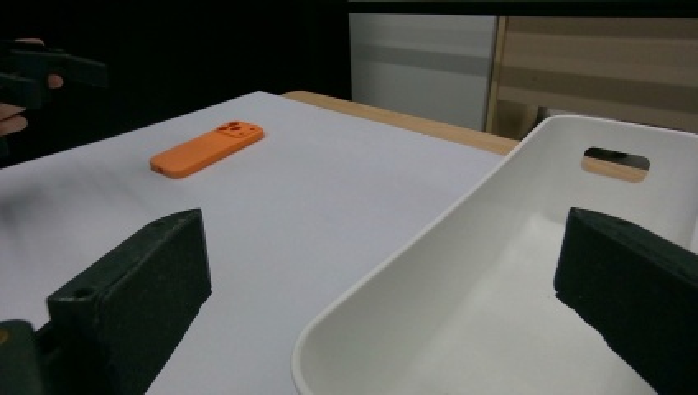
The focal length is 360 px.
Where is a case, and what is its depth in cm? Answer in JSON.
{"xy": [206, 148], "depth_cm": 48.3}
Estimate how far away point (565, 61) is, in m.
1.23
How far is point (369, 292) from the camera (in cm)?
14.7
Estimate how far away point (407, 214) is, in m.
0.34
